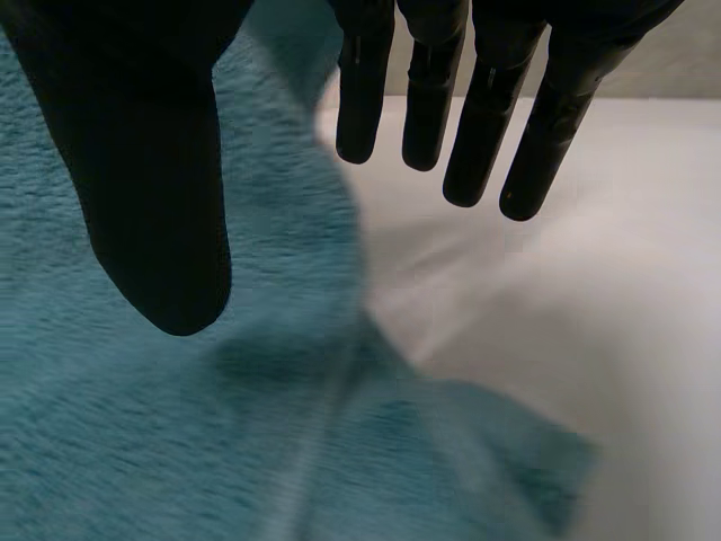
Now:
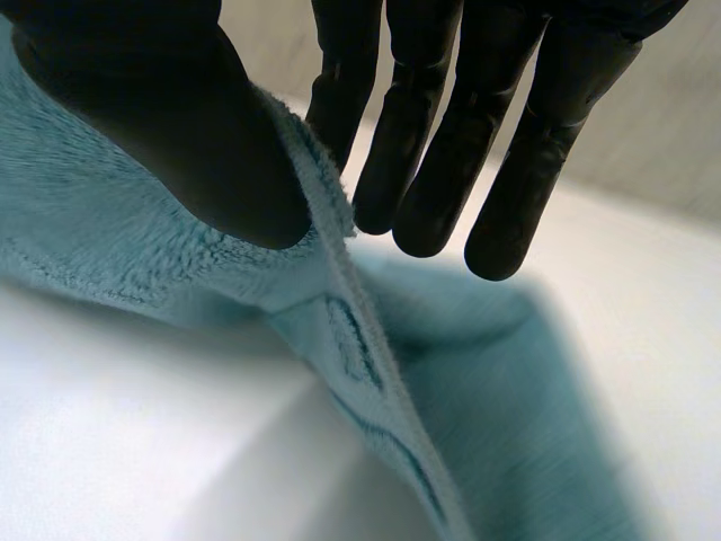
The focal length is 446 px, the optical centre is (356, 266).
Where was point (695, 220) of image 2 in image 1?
out of view
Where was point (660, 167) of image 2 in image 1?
out of view
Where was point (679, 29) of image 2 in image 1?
out of view
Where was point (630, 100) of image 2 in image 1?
out of view
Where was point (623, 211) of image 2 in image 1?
out of view
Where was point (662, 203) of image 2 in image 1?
out of view
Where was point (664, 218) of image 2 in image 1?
out of view
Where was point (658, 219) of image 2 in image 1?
out of view
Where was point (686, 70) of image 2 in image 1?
out of view
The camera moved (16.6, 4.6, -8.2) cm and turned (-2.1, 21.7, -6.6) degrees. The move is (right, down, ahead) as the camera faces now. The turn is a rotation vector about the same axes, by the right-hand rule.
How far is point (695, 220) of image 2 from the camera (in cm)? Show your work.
In image 1: out of view, so can't triangulate
Depth by eye: about 54.9 cm
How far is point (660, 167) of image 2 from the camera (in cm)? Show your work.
In image 1: out of view, so can't triangulate
Depth by eye: about 55.2 cm
